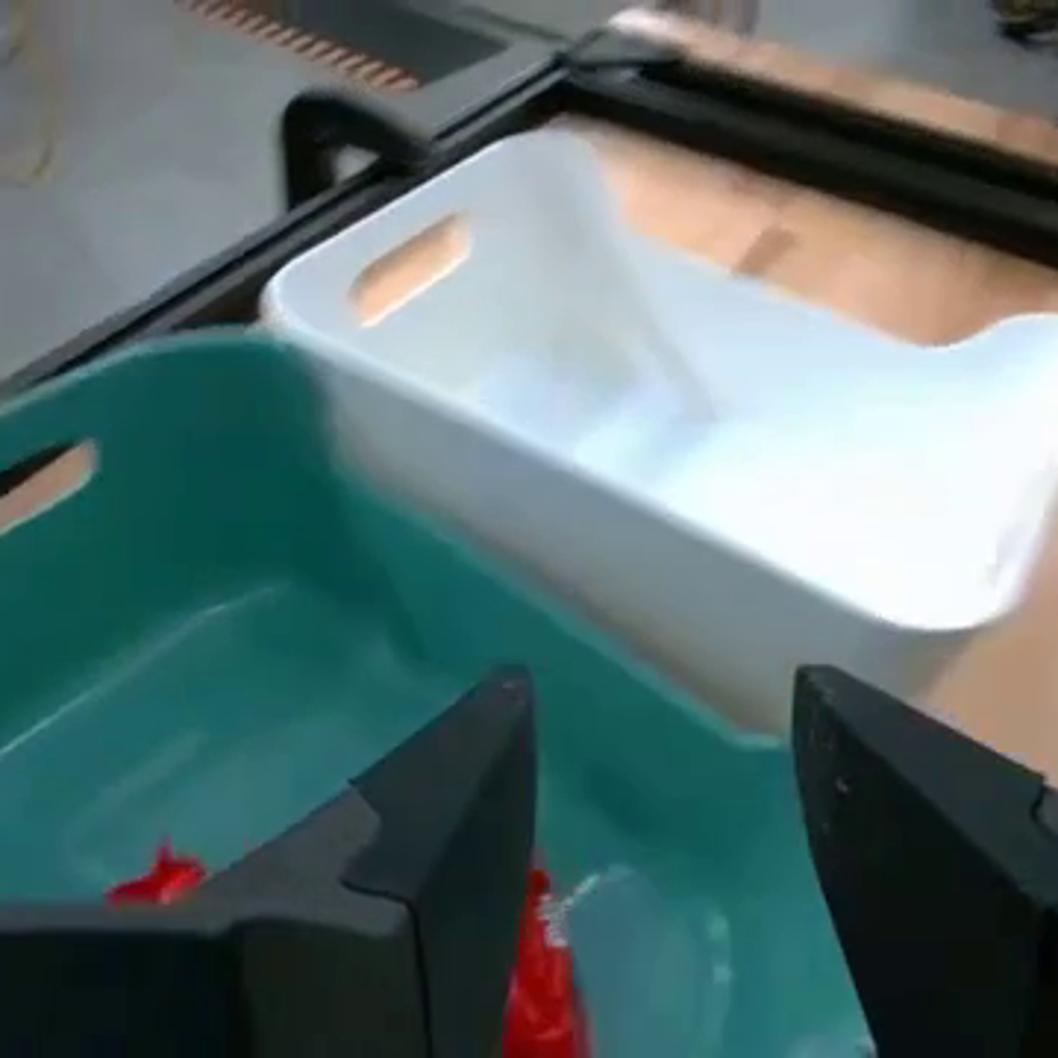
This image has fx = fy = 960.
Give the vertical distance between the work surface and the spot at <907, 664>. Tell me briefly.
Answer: Measured up from the work surface, the spot at <907, 664> is at 71 mm.
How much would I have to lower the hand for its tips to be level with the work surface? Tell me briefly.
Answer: The fingertips are 129 mm off the work surface.
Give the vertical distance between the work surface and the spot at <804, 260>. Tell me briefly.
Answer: Relative to the work surface, the height of the spot at <804, 260> is 0 mm.
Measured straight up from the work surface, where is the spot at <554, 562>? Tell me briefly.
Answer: The spot at <554, 562> is 57 mm above the work surface.
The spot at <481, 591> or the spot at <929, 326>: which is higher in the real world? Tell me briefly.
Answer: The one that's higher is the spot at <481, 591>.
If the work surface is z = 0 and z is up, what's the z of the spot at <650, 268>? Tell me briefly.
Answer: Relative to the work surface, the height of the spot at <650, 268> is 48 mm.
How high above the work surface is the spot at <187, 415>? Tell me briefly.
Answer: Relative to the work surface, the height of the spot at <187, 415> is 65 mm.
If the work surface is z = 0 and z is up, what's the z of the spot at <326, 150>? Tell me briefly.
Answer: The spot at <326, 150> is 17 mm above the work surface.
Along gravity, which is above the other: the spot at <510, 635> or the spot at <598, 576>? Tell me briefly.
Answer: Of the spot at <510, 635> and the spot at <598, 576>, the spot at <598, 576> is higher.
